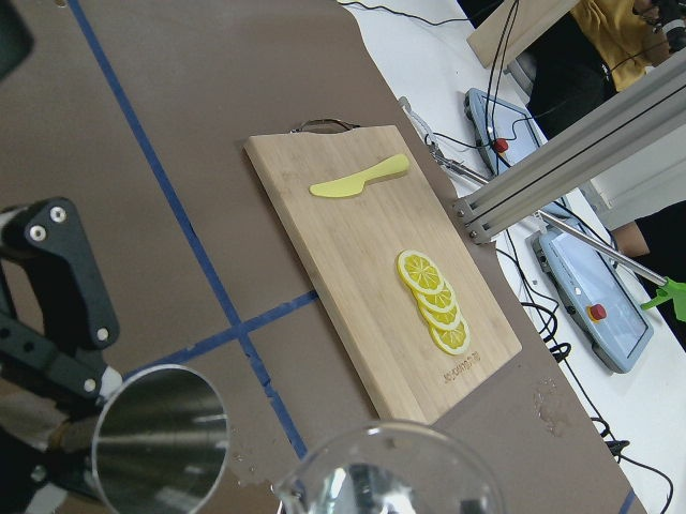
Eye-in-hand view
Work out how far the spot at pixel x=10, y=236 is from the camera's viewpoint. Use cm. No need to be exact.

17 cm

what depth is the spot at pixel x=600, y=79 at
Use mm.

1404 mm

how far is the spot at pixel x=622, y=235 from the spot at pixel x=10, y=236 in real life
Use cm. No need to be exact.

146 cm

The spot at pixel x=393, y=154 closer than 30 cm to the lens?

No

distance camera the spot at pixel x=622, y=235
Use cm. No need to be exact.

134 cm

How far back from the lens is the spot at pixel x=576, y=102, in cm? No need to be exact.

135 cm

